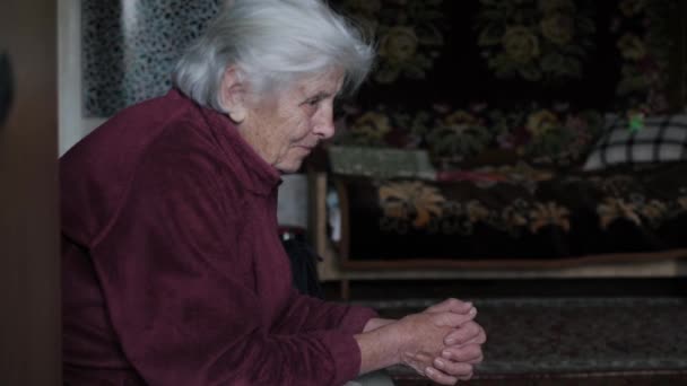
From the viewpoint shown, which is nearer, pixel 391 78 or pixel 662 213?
pixel 662 213

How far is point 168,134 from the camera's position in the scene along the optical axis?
118cm

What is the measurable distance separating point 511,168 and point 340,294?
5.08 ft

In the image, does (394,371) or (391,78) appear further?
(391,78)

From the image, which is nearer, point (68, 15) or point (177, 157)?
point (177, 157)

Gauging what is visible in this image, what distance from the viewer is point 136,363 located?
3.44ft

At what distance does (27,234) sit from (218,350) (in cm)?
44

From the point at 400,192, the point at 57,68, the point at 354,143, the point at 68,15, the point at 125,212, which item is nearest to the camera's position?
the point at 57,68

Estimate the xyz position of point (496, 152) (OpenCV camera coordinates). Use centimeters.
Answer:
(98, -26, 616)

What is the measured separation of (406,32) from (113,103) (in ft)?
9.75

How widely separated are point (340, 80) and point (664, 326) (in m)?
2.82

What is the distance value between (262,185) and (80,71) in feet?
8.67

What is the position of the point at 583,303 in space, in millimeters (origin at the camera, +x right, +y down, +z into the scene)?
(1079, 495, 4324)

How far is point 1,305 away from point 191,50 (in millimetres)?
735

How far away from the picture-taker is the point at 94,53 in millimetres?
3643

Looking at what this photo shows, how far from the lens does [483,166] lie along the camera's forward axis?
5.98 meters

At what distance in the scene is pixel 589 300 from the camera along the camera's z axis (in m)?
4.37

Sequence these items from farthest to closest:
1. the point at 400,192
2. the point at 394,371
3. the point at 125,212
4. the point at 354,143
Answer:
the point at 354,143
the point at 400,192
the point at 394,371
the point at 125,212

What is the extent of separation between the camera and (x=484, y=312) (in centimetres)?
409

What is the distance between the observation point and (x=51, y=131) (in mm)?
690

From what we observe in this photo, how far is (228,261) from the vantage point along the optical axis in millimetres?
1117

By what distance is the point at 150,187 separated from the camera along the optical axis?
3.58 ft

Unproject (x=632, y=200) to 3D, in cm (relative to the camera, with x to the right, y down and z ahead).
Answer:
(133, 3, 445)
